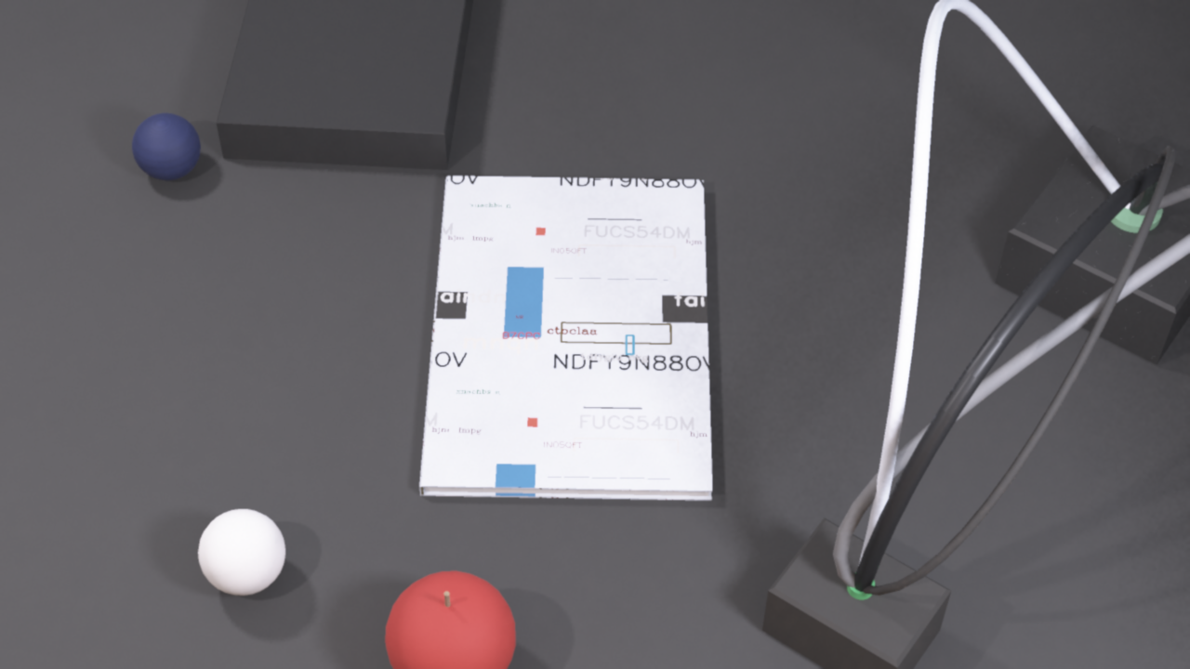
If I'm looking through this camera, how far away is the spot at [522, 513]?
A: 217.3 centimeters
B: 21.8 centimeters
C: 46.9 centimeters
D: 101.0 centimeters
D
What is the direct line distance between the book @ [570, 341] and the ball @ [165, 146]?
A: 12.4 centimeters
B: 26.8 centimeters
B
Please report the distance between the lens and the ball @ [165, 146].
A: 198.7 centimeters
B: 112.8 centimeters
B
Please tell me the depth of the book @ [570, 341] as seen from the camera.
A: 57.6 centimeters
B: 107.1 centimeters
B
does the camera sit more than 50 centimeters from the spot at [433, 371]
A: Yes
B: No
A
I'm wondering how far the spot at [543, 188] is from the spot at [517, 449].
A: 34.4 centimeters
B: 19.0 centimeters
B
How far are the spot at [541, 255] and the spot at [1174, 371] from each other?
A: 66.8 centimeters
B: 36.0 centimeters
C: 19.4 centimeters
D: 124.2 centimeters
B
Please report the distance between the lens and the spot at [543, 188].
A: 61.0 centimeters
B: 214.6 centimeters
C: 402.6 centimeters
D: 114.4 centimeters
D
